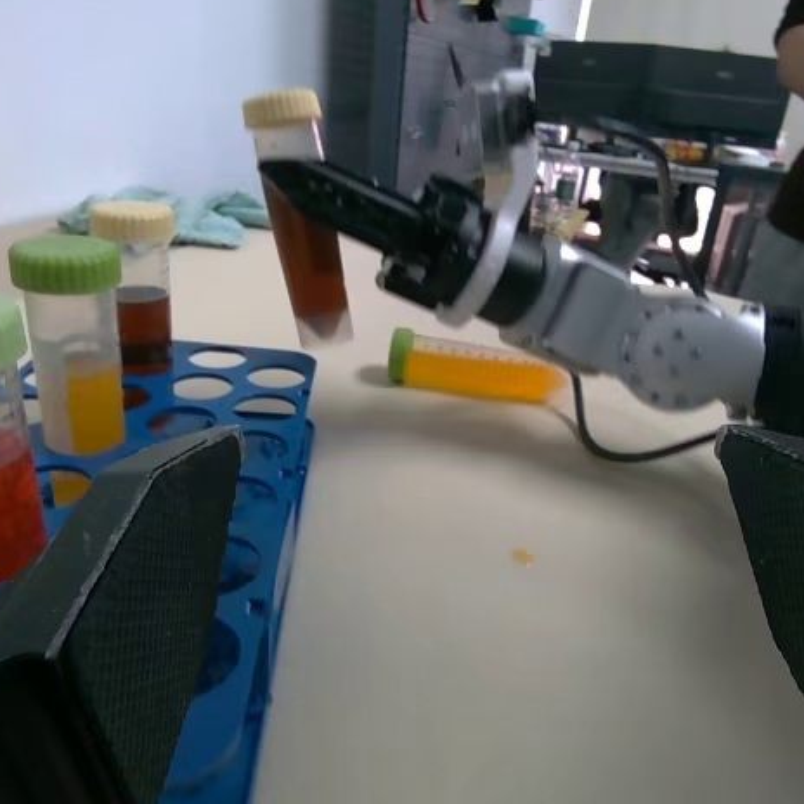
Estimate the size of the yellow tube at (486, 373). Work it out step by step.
Actual size ≈ 10.8 cm
Opposite edges: (391, 354), (560, 389)
Apparent size = √((560 − 391)² + (389 − 354)²) = 173 px
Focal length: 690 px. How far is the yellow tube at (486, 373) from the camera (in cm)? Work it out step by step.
Depth = focal length × actual size / apparent size = 690 × 10.8 / 173 = 43.1 cm
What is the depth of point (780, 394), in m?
0.304
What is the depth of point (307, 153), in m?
0.295
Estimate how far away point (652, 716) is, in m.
0.210
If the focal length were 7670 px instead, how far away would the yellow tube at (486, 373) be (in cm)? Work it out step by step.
Depth = focal length × actual size / apparent size = 7670 × 10.8 / 173 = 478.8 cm
